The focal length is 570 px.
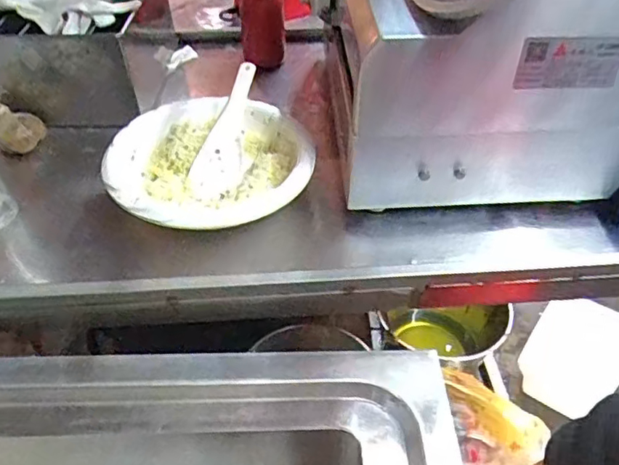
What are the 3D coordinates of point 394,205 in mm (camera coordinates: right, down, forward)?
(99, -32, 665)

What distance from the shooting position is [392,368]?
23.26 inches

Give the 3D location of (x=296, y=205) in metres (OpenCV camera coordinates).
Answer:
(-0.016, -0.032, 0.660)

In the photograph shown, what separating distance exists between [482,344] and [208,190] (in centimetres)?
83.5

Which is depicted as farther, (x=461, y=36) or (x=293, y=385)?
(x=293, y=385)

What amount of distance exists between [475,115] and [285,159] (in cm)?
22.8

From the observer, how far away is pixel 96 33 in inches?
28.35

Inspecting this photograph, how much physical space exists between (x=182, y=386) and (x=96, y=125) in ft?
1.381

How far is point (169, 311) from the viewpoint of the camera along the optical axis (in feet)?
1.969

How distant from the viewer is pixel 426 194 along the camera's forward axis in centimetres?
65.6

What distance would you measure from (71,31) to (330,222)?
42.3 cm

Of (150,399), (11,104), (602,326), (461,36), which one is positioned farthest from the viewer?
(602,326)

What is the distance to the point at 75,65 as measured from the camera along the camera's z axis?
75.0 centimetres

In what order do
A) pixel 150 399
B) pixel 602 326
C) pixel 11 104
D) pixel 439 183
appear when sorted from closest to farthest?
pixel 150 399, pixel 439 183, pixel 11 104, pixel 602 326

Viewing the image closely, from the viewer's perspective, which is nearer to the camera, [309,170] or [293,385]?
[293,385]

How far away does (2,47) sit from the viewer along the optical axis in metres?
0.736

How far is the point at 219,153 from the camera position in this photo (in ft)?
2.333

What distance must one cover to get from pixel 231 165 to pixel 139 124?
0.127 m

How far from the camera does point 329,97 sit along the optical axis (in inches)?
33.17

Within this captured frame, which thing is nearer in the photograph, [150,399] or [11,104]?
[150,399]

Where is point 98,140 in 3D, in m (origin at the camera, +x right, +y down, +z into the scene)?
(-0.306, -0.133, 0.825)

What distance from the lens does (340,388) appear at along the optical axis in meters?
0.575

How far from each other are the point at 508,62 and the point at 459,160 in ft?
0.399
